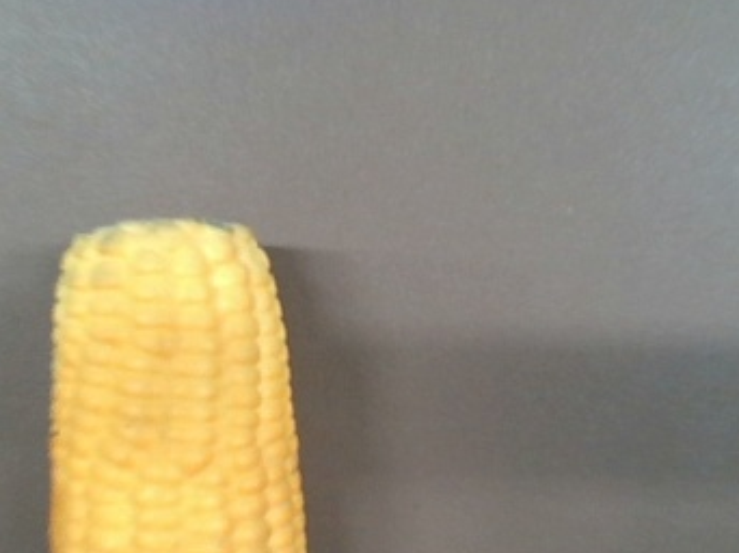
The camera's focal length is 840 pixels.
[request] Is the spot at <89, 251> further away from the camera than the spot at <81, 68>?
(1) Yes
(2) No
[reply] 2
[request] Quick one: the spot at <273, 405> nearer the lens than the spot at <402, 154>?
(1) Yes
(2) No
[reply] 1
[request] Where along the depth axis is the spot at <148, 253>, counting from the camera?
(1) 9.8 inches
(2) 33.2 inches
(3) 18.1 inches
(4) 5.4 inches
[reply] 4
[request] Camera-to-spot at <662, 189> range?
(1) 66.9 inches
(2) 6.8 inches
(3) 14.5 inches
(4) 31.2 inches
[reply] 2
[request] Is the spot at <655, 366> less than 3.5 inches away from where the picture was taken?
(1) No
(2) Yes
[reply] 1
